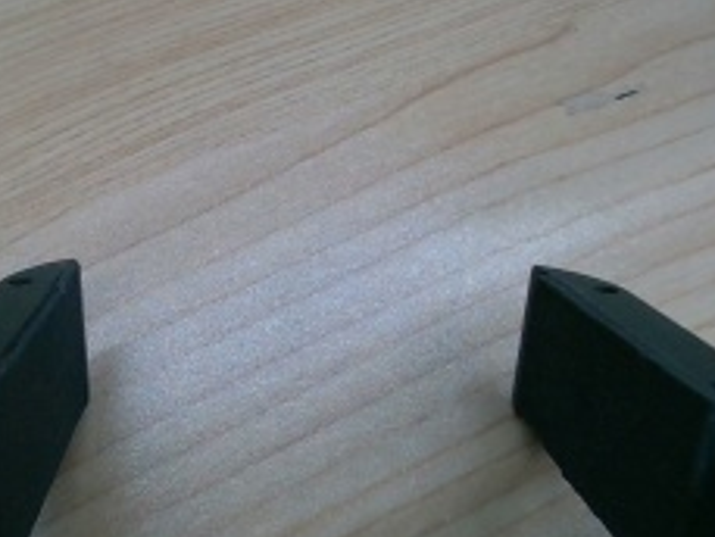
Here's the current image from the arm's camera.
**Compare the depth of point (610, 394) and point (107, 357); which is closer to the camera? Format: JSON**
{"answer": "point (610, 394)"}

**Compared with point (154, 488), is point (357, 107) farther from the camera? Format: JSON**
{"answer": true}

**What distance separates point (507, 295) from the camera? Measure in mm. A rough figure will do. Format: JSON**
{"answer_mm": 122}

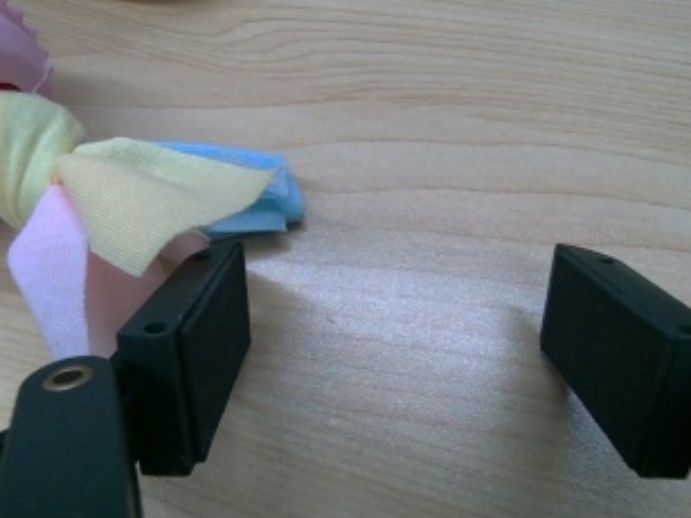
**Compare the depth of point (37, 118) and point (428, 37); which is closer to the camera? Format: JSON**
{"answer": "point (37, 118)"}

**Compared with point (318, 271), is point (489, 478) farther from the camera? Format: JSON**
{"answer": false}

**What distance separates point (86, 64) from the camera? Measure in mm. A rough figure will do. Format: JSON**
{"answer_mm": 149}

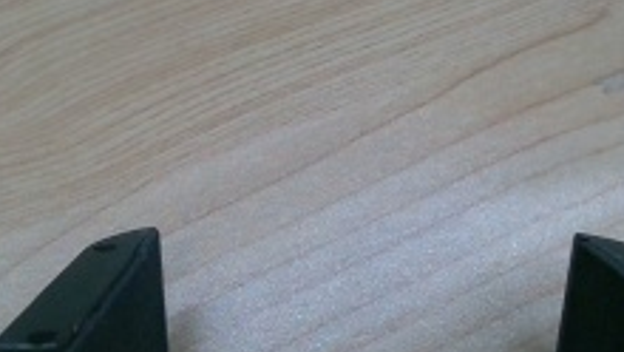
**Compare the depth of point (58, 259) and point (92, 336); which is closer to the camera? Format: JSON**
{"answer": "point (92, 336)"}

**Compared with point (296, 327), is point (225, 129) farther from the camera? Format: JSON**
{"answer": true}

**What distance separates point (421, 49) from the camera? Measure in mm. A rough figure will do. Format: JSON**
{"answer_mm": 145}

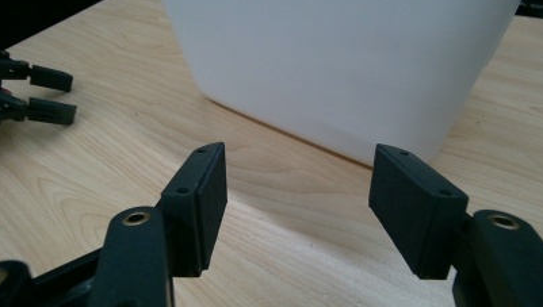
**Compare the depth of point (539, 215) and point (53, 296); which is closer to the camera? Format: JSON**
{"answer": "point (53, 296)"}

**Compared with point (113, 180), is point (214, 256) farther from the camera? Format: JSON**
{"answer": false}

**What distance separates point (368, 179) from the camera? Measure in mm. A rough figure will do. Format: JSON**
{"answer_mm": 232}

